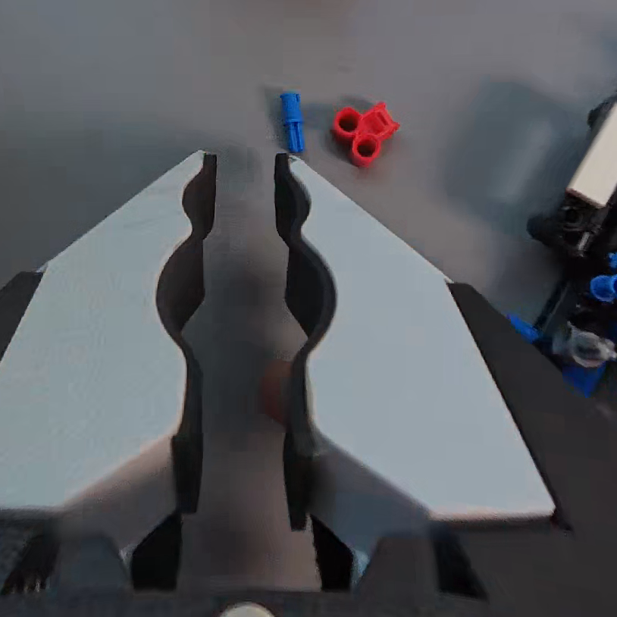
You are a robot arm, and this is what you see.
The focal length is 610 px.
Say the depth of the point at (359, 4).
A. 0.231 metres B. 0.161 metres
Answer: B
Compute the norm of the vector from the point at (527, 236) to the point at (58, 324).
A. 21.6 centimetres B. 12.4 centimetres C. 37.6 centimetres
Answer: B
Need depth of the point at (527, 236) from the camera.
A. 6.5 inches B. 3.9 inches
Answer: A
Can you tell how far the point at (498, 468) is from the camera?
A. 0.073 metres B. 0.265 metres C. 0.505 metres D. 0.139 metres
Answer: A
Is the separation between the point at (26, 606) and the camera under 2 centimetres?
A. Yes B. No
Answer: B
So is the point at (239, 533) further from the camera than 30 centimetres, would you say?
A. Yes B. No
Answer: B
